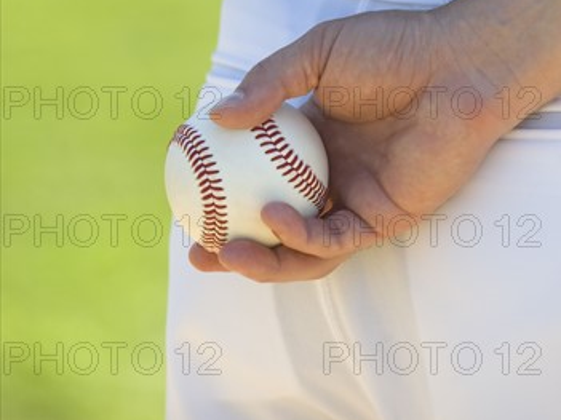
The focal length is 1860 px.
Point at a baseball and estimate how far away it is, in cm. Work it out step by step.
Position in the image: (243, 176)
Opposite edges: (168, 197), (325, 152)
Apparent size = √((325 − 168)² + (197 − 152)²) = 163 px
Actual size ≈ 7.8 cm
Distance from the camera = focal length × actual size ÷ apparent size = 1860 × 7.8 ÷ 163 = 89.0 cm
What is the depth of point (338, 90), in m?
0.87
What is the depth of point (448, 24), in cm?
83.8
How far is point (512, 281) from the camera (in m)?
0.83
